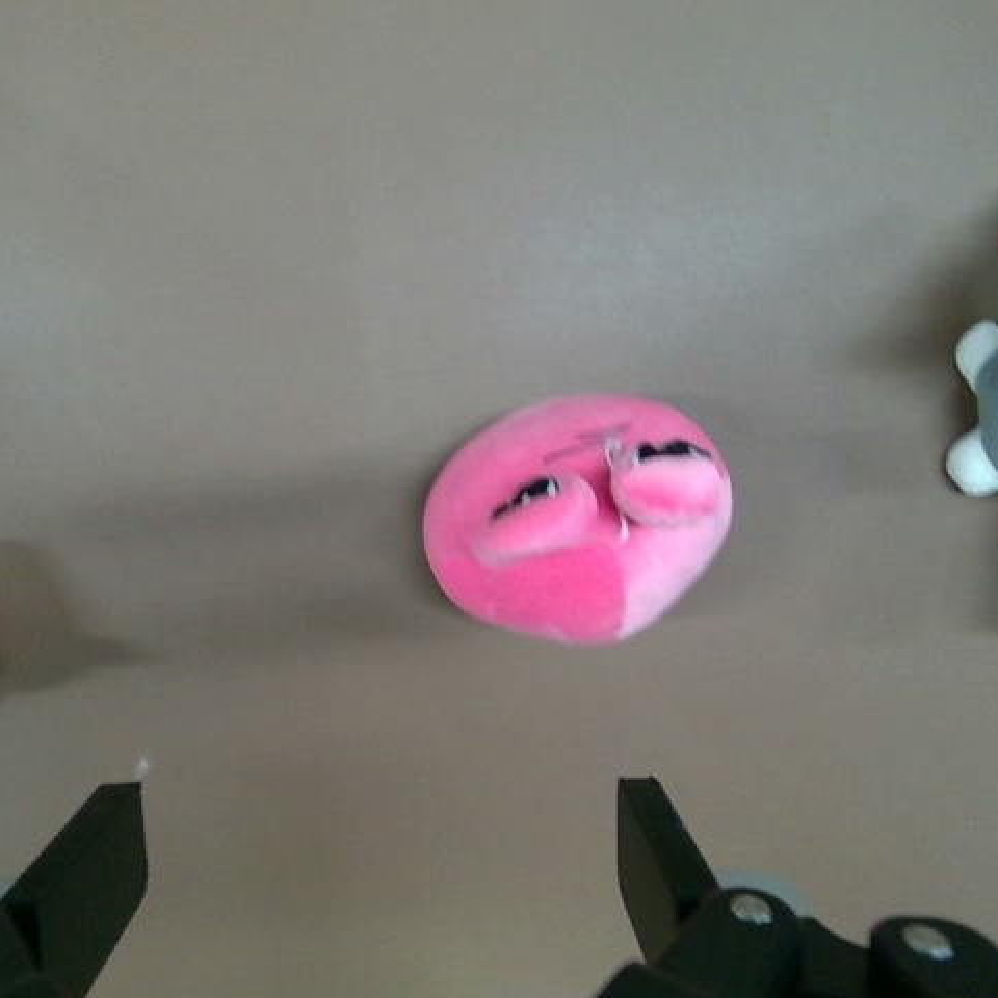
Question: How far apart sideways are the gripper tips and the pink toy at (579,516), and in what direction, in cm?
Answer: It's 8.1 cm to the right.

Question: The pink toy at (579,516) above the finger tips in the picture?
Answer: Yes.

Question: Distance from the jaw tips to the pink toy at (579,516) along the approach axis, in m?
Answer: Something like 0.220 m.

